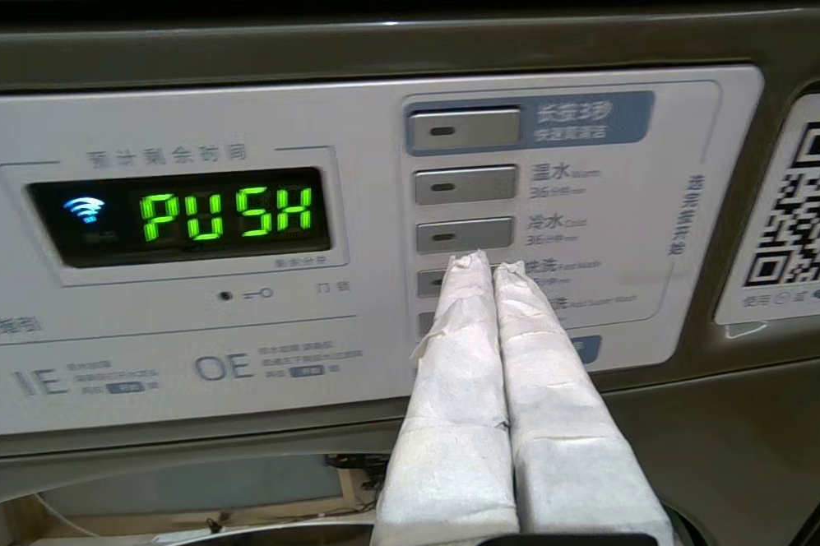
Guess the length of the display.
~68 millimetres.

